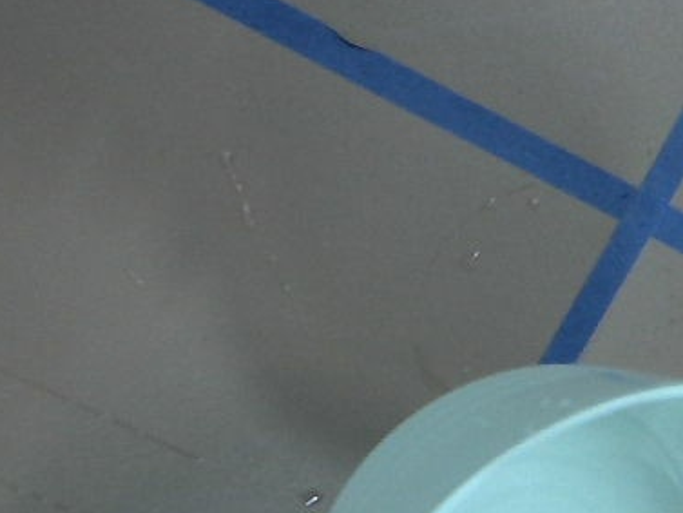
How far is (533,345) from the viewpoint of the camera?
0.216 meters

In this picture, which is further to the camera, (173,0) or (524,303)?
(524,303)

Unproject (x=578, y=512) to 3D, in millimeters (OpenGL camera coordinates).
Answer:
(53, -57, -198)

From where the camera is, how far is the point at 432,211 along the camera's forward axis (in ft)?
0.673

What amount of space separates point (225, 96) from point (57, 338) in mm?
70

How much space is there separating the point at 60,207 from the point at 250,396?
0.212 ft

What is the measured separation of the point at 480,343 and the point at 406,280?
2.5cm

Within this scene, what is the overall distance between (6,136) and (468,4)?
0.360 feet

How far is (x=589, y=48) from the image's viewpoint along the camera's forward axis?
20.2 centimetres

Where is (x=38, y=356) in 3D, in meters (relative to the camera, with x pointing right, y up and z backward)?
(-0.072, -0.024, -0.195)

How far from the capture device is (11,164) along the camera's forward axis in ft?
0.608

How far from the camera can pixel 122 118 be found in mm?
187

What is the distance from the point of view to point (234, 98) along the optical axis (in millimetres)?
191

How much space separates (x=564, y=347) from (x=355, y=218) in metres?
0.063

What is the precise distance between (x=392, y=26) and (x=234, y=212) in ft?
0.184

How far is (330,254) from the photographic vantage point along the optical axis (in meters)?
0.203

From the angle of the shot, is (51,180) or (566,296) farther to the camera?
(566,296)

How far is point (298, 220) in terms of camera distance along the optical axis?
0.200 m

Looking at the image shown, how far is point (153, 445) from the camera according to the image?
204mm

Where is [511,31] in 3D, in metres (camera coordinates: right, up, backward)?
(0.039, 0.052, -0.198)

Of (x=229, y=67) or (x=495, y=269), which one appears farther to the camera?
(x=495, y=269)
